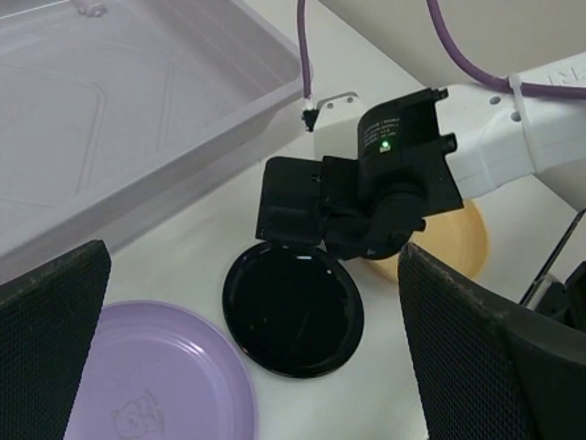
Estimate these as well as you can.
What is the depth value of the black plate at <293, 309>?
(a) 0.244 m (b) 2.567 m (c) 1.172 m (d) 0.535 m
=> d
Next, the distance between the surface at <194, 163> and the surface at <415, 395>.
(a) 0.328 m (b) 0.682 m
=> a
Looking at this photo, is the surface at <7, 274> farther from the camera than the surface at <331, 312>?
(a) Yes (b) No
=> b
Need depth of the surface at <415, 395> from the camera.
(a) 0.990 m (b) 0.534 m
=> b
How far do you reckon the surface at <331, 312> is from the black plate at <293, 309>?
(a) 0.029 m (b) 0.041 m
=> b
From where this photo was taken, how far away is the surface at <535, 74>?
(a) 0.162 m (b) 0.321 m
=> b
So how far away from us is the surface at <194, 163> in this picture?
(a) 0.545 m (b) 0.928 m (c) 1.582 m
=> a
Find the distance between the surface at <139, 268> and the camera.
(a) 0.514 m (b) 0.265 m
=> a
